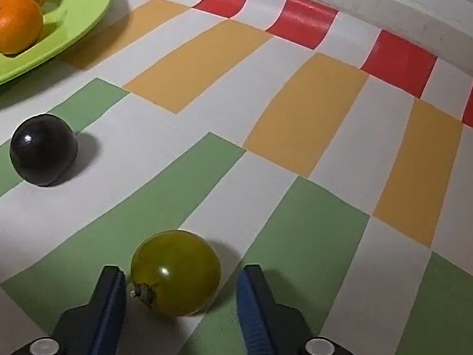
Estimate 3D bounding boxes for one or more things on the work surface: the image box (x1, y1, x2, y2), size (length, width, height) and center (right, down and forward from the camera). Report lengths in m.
- green tomato: [130, 230, 221, 317], [0.027, 0.022, 0.023], [-0.019, 0.034, 0.116] m

